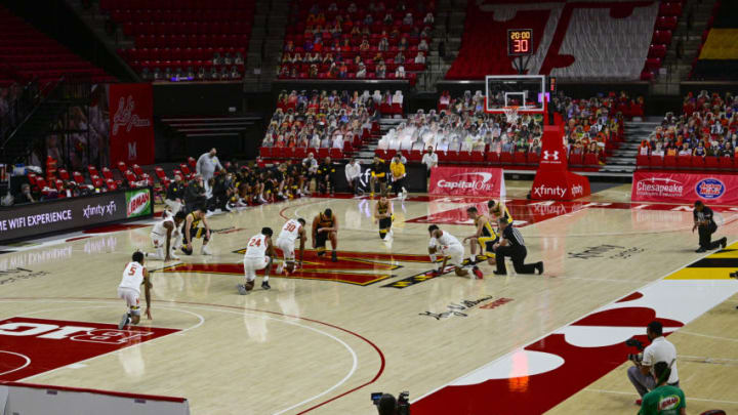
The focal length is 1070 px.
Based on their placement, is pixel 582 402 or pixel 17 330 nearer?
pixel 582 402

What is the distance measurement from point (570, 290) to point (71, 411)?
11243 mm

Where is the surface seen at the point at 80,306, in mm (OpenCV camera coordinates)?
(-5126, 1766, 18938)

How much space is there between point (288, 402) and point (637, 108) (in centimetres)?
3127

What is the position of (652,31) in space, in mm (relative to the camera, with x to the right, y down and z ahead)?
(11797, -7338, 44375)

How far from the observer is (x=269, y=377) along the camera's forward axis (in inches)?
565

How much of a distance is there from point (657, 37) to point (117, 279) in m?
29.6

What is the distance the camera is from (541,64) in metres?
45.1

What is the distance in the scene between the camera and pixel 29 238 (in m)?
26.3

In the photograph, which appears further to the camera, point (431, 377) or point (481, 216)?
point (481, 216)

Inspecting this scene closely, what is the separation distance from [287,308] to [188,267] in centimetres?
480

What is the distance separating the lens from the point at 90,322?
1777 centimetres

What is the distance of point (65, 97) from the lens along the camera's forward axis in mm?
40625

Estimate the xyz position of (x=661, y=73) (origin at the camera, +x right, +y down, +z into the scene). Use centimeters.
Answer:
(1160, -532, 4225)

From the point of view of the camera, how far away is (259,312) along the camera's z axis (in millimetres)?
18375

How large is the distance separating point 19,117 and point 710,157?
24.8 metres

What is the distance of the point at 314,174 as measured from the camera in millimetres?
36062

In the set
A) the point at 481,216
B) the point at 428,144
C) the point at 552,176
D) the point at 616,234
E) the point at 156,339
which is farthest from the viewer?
the point at 428,144

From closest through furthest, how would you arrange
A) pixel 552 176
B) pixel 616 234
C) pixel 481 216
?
pixel 481 216 < pixel 616 234 < pixel 552 176

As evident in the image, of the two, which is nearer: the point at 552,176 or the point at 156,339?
the point at 156,339

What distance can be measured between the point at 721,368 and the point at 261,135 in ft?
116

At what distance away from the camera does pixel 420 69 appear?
4603 centimetres

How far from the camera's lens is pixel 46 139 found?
131ft
